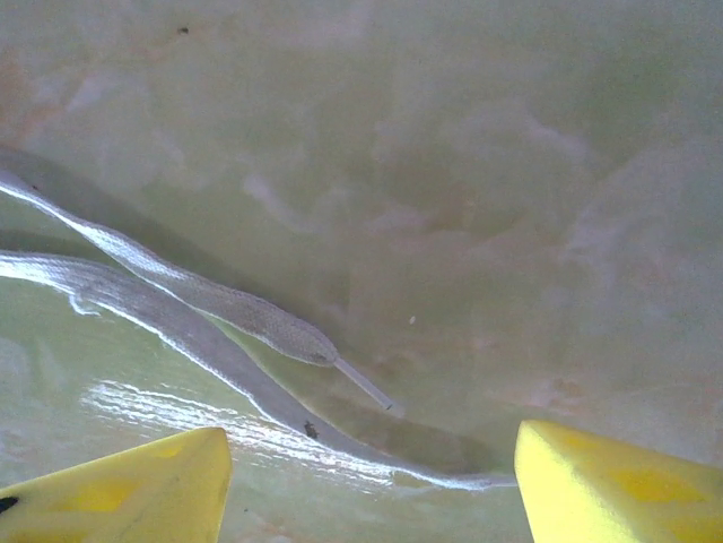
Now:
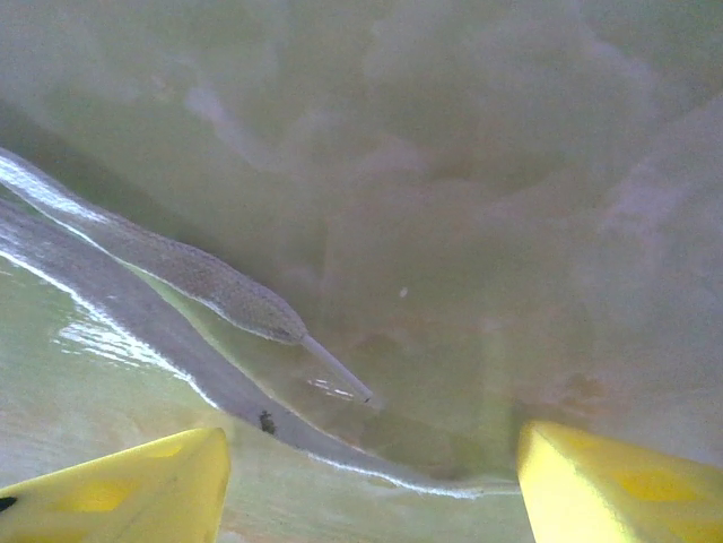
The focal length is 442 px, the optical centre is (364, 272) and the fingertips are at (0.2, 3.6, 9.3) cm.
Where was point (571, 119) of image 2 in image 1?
[527, 181]
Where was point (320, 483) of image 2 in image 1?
[355, 486]
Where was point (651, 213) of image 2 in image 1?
[598, 247]
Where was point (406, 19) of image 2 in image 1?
[399, 119]
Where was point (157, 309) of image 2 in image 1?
[222, 343]
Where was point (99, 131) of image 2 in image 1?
[181, 212]
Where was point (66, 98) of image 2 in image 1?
[156, 191]
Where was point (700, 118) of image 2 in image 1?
[623, 174]
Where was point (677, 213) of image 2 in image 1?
[618, 245]
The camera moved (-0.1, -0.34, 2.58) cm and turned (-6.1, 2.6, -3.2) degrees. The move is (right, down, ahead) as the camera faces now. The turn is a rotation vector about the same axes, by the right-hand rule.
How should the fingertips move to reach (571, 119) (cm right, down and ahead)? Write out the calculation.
In image 1: (527, 181)
Lens distortion: small
Corrected for the turn = (527, 181) rotated by (6.1, -2.6, 3.2) degrees = (515, 141)
Disparity in x = 515 − 571 = -56 px
Pixels from centre = 515 − 364 = 151 px
Depth = (focal length × move right − pixels from centre × move ahead) ÷ disparity = (442 × (-0.1) − 151 × 2.58) ÷ (-56) = (-44.2 − 389.58) ÷ (-56) = -433.78 ÷ (-56) = 7.7 cm
Right of the camera = (x − centre x) × depth ÷ focal length = (571 − 364) × 7.7 ÷ 442 = 3.6 cm
Down from the camera = (y − centre y) × depth ÷ focal length = (119 − 272) × 7.7 ÷ 442 = -2.7 cm
Offset = (right, down, depth) − fingertips = (3.6, -2.7, 7.7) − (0.2, 3.6, 9.3) = (3.4, -6.3, -1.6) cm
Would closing now pinch that exact spot? no
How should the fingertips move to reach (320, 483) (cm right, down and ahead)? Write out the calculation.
In image 1: (355, 486)
Lens distortion: small
Corrected for the turn = (355, 486) rotated by (6.1, -2.6, 3.2) degrees = (326, 430)
Disparity in y = 430 − 483 = -53 px
Pixels from centre = 430 − 272 = 158 px
Depth = (focal length × move down − pixels from centre × move ahead) ÷ disparity = (442 × (-0.34) − 158 × 2.58) ÷ (-53) = (-150.28 − 407.64) ÷ (-53) = -557.92 ÷ (-53) = 10.5 cm
Right of the camera = (x − centre x) × depth ÷ focal length = (320 − 364) × 10.5 ÷ 442 = -1.0 cm
Down from the camera = (y − centre y) × depth ÷ focal length = (483 − 272) × 10.5 ÷ 442 = 5.0 cm
Offset = (right, down, depth) − fingertips = (-1.0, 5.0, 10.5) − (0.2, 3.6, 9.3) = (-1.2, 1.4, 1.2) cm
Would closing now pinch that exact spot? maybe
